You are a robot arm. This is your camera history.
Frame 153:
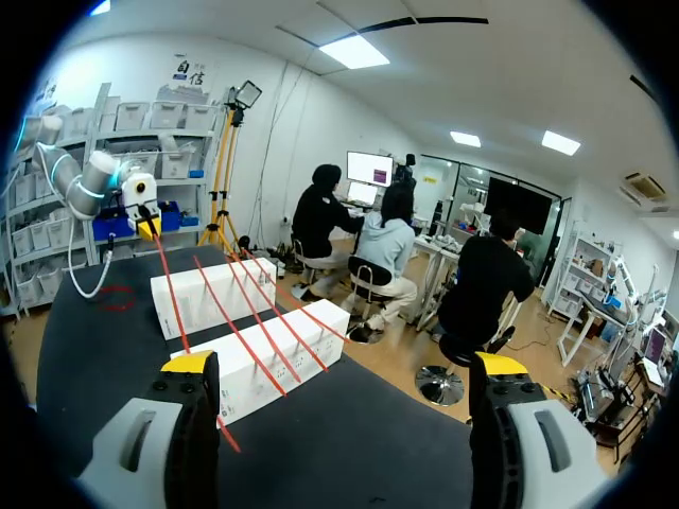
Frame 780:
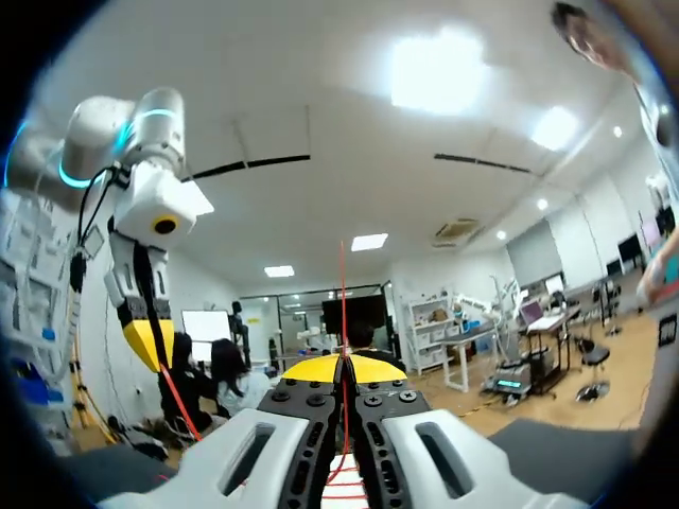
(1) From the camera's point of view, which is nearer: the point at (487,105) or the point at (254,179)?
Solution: point at (487,105)
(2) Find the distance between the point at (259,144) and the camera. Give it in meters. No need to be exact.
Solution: 1.6
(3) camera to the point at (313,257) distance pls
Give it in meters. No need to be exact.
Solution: 4.3
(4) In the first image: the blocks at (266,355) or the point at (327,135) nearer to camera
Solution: blocks at (266,355)
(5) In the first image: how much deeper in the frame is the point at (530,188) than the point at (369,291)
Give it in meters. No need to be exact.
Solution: 2.5
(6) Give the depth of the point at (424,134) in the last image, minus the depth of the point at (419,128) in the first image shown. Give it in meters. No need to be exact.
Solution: -2.4
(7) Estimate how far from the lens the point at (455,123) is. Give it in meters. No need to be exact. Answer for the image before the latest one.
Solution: 3.1
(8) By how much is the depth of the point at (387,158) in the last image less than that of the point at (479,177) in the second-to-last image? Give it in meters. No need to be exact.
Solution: 2.8
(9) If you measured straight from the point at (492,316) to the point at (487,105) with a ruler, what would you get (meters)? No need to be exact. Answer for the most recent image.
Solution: 2.3
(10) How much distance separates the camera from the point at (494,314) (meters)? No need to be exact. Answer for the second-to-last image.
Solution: 1.0
